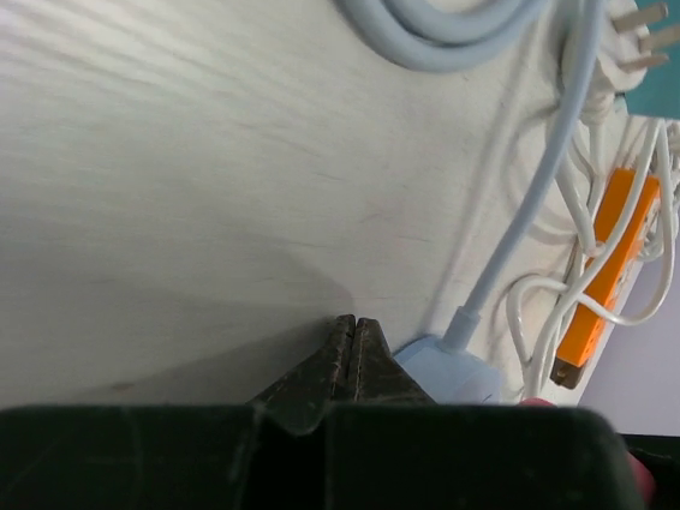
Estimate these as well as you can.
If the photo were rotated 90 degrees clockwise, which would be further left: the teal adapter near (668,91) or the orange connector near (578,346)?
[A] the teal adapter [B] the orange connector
B
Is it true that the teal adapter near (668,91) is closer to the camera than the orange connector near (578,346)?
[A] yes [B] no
A
